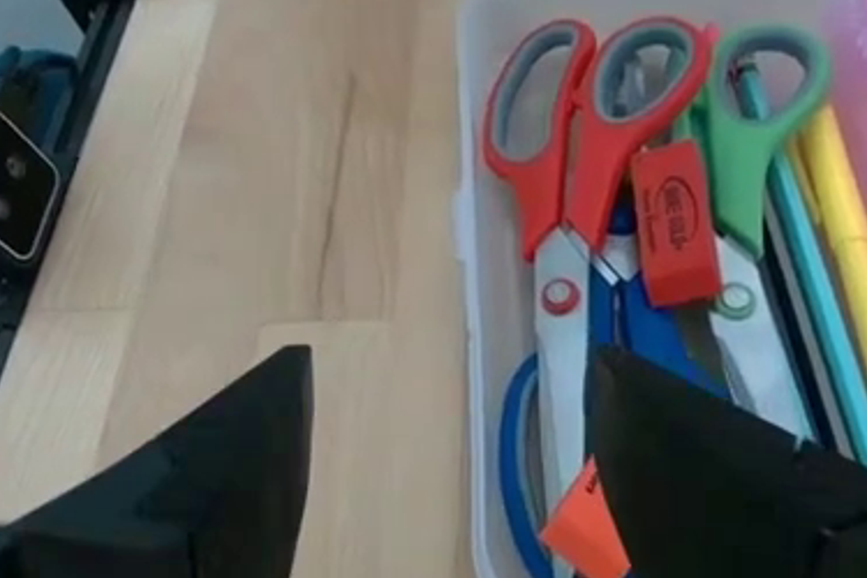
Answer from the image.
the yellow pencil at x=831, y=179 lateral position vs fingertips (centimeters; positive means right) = +13.0
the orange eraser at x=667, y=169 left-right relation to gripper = right
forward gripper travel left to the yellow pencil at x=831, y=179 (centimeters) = 12.7
